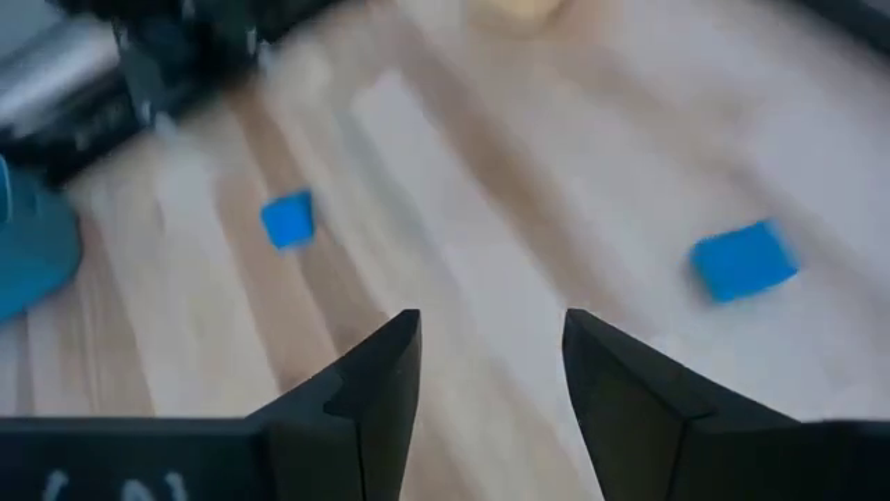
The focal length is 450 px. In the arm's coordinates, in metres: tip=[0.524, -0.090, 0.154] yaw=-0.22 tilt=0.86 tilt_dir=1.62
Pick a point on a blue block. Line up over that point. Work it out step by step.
Blue block: pixel (743, 262)
Spot straight below the gripper: (552, 410)
Gap right in the image ≈ 0.101 m
Gap up in the image ≈ 0.063 m
Image right, in the arm's axes = (cos(yaw), sin(yaw)) = (cos(-0.22), sin(-0.22)) = (0.976, -0.218)
Image up, in the arm's axes = (-sin(yaw), cos(yaw)) = (0.218, 0.976)
Move = gap right × image right + gap up × image up = 0.101 × (0.976, -0.218) + 0.063 × (0.218, 0.976) = (0.112, 0.039) m
New position = tip + move = (0.524, -0.090) + (0.112, 0.039) = (0.636, -0.051) m
Distance to move = √(0.112² + 0.039²) = 0.119 m
Lined up already (within 0.02 m)? 0.119 ≥ 0.02, so no
